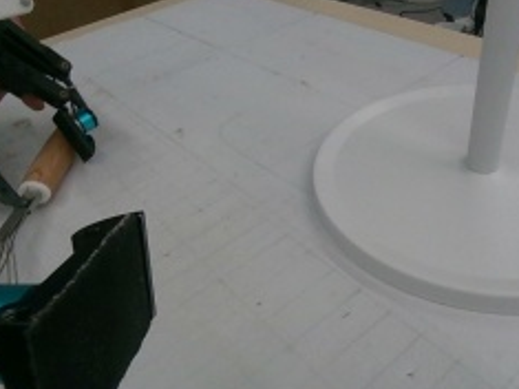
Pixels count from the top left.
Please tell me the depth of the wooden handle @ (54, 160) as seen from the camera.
~339 mm.
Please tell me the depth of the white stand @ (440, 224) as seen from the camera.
~256 mm.
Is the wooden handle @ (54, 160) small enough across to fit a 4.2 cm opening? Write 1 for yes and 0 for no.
1
